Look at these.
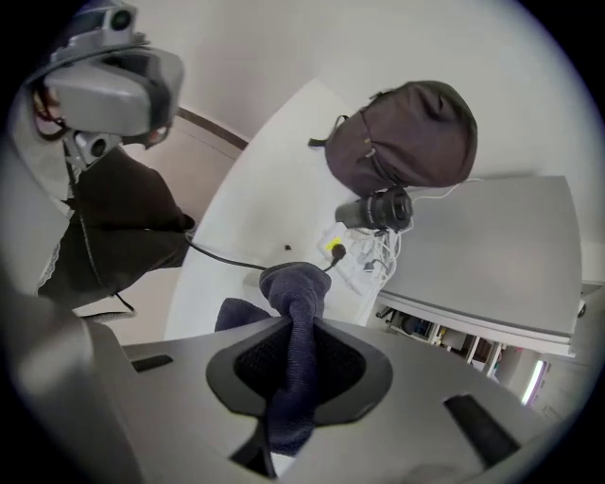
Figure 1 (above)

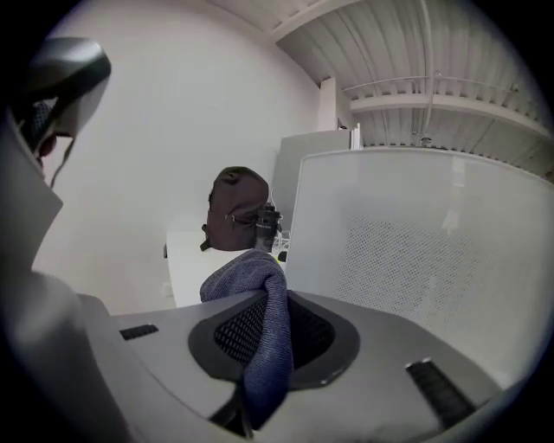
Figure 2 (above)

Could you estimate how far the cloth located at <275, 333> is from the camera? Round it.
The cloth located at <275, 333> sits about 8 centimeters away.

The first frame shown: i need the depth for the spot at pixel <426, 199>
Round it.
Approximately 51 centimeters.

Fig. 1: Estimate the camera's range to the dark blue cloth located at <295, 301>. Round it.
Estimated at 10 centimeters.

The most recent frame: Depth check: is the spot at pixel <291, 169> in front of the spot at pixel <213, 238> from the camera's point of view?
Nope.

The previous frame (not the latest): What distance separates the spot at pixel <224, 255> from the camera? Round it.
Around 27 centimeters.

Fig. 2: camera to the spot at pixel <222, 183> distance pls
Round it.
49 centimeters from the camera.

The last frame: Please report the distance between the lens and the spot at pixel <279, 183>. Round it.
Its depth is about 90 centimeters.

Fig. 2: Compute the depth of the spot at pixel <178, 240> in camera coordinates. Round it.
Around 49 centimeters.

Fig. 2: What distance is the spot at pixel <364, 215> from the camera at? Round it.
Close to 10 centimeters.

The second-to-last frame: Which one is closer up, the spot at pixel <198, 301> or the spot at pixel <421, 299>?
Closer: the spot at pixel <198, 301>

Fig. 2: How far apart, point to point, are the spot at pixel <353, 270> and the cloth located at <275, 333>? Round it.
It's about 9 centimeters.

